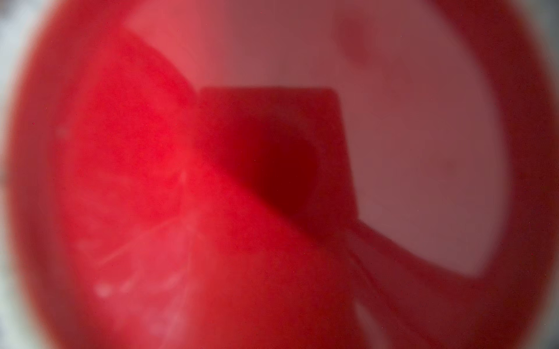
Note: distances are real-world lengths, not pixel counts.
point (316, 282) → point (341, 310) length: 1.5 centimetres
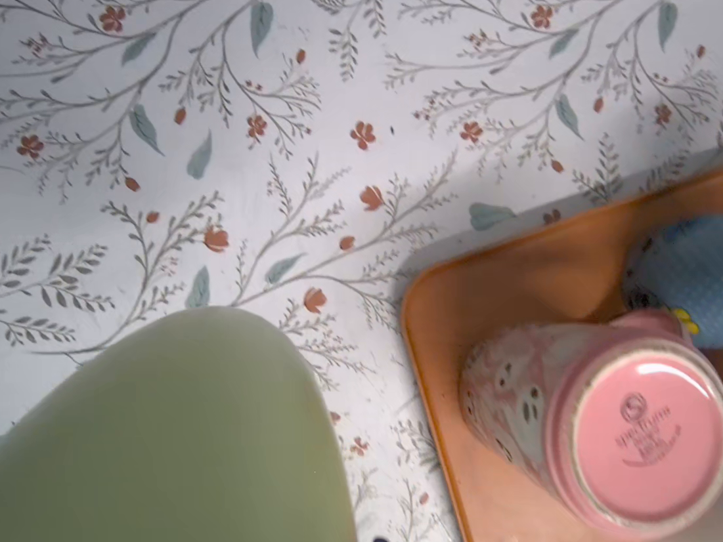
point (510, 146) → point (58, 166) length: 29.7 centimetres
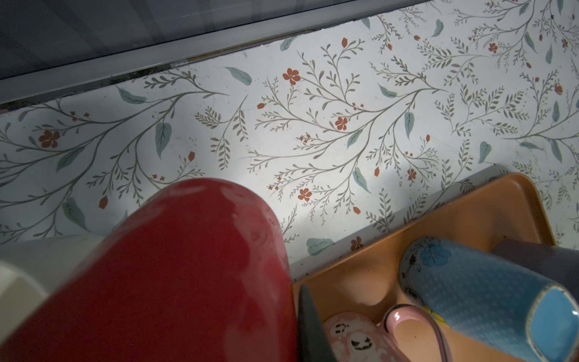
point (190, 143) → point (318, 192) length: 14.3 centimetres
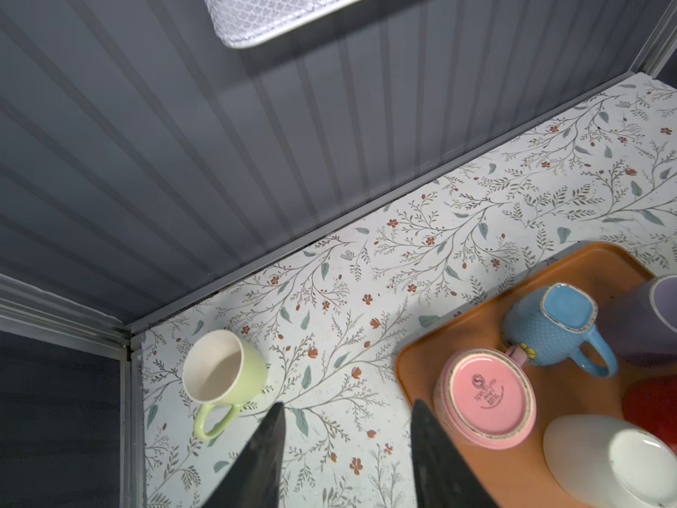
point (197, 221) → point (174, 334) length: 20.0 centimetres
